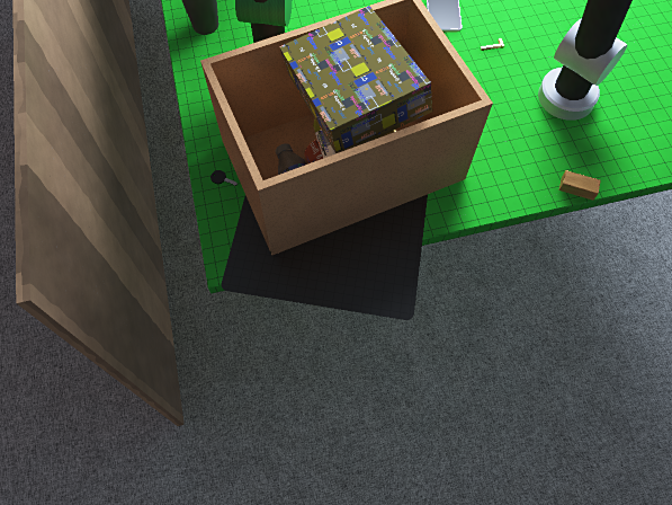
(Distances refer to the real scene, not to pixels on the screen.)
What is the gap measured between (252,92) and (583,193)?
61.2 centimetres

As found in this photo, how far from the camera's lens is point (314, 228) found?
104.5 cm

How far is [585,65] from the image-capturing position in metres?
1.068

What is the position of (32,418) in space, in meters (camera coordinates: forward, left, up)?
(1.862, 0.904, -0.493)

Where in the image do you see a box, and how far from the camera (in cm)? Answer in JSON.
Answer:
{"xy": [357, 79], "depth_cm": 92.0}

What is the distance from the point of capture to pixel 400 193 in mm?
1068

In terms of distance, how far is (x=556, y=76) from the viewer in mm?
1190

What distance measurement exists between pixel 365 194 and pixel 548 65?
529 mm

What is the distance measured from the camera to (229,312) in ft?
6.569

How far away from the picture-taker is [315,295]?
40.81 inches

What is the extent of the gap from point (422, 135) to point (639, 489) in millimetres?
1407

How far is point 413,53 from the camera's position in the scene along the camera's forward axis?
110.2 cm

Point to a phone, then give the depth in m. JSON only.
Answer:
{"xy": [444, 5], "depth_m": 1.305}

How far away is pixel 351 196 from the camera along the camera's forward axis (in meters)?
1.003

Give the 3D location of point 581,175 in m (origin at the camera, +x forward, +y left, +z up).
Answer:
(1.108, -0.440, 0.139)

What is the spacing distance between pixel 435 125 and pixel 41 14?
878 millimetres

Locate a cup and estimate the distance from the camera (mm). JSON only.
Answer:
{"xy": [199, 5], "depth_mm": 1194}

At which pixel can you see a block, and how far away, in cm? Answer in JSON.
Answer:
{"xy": [580, 185], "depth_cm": 109.9}
